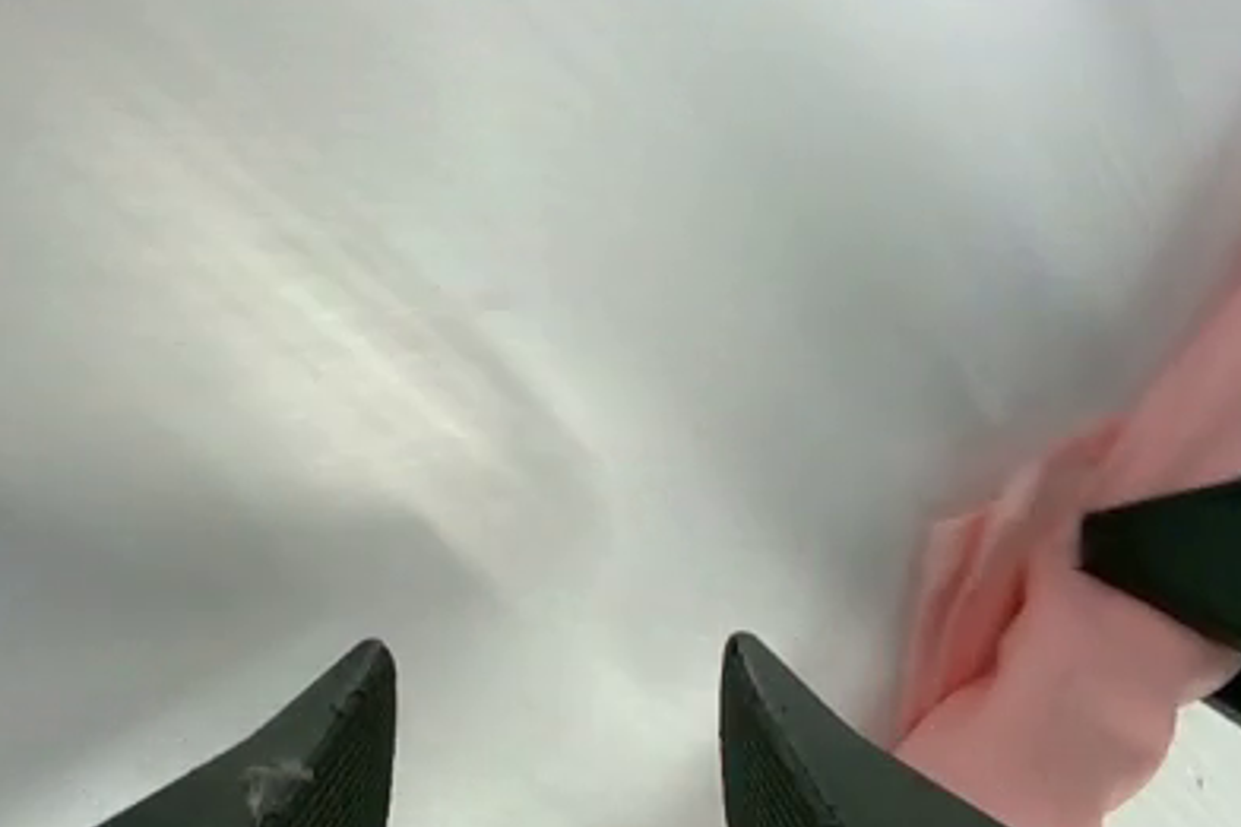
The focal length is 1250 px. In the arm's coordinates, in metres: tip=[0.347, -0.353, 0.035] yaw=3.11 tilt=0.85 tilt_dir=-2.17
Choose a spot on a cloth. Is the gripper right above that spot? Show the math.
Cloth: pixel (1043, 679)
Spot straight below the gripper: (462, 606)
Offset right in the image ≈ 0.102 m
Offset up in the image ≈ -0.025 m
Image right, in the arm's axes = (cos(yaw), sin(yaw)) = (cos(3.11), sin(3.11)) = (-1.000, 0.032)
Image up, in the arm's axes = (-sin(yaw), cos(yaw)) = (-0.032, -1.000)
Move = offset right * image right + offset up * image up = 0.102 * (-1.000, 0.032) + (-0.025) * (-0.032, -1.000) = (-0.101, 0.028) m
Target = tip + move = (0.347, -0.353) + (-0.101, 0.028) = (0.246, -0.325) m
Length of the move = sqrt((-0.101)^2 + 0.028^2) = 0.105 m
Lined up (within 0.02 m)? 0.105 >= 0.02, so no
